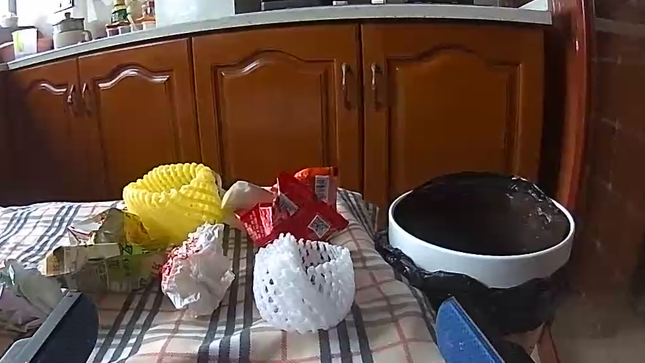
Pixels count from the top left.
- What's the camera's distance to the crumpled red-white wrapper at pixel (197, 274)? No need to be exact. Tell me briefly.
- Around 29 centimeters.
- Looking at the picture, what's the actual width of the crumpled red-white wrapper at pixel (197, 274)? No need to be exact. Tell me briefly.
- Maybe 5 centimeters.
